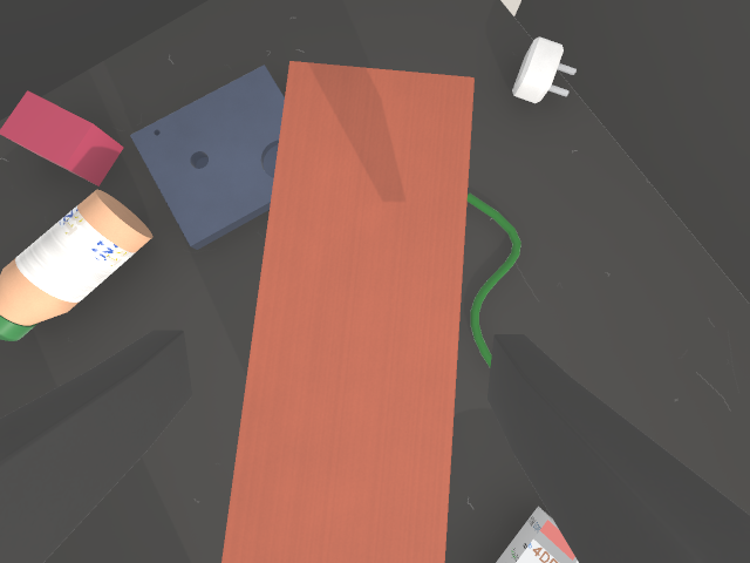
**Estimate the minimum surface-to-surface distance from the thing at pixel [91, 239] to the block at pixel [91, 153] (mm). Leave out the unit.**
24

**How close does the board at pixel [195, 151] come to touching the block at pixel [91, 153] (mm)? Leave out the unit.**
12

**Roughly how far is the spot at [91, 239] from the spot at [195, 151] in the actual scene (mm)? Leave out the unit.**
92

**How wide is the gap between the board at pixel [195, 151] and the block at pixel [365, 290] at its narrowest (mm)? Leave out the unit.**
8

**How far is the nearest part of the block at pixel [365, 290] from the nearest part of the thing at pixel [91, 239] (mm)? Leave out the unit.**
116

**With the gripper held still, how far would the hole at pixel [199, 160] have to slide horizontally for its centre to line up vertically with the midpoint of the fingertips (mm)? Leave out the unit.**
179

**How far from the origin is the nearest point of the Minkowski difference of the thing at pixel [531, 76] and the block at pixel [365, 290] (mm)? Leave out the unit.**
106

